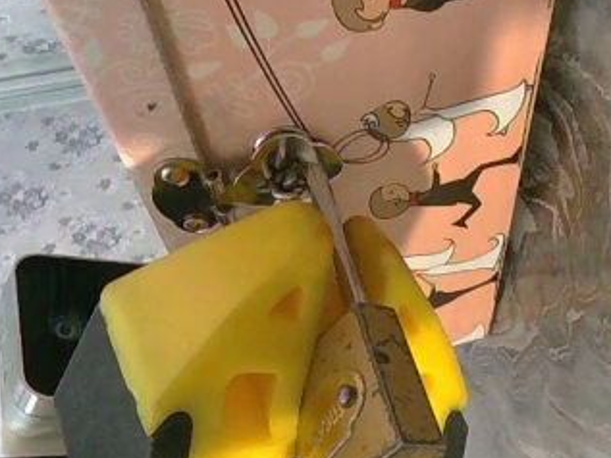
the point at (228,449) z-depth ... 111 millimeters.
camera-to-point at (432,178) distance ... 167 millimeters.
the point at (438,10) depth value ... 135 millimeters.
